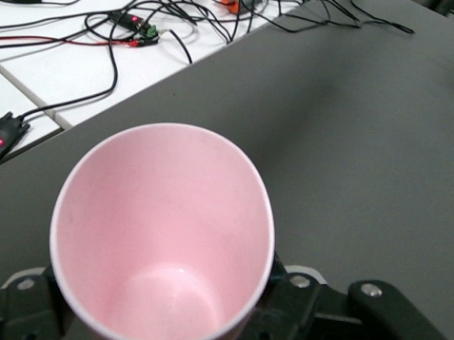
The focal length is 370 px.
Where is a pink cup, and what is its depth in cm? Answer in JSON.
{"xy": [164, 231], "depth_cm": 16.1}
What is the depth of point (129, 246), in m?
0.155
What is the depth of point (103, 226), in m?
0.136
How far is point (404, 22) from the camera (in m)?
1.012
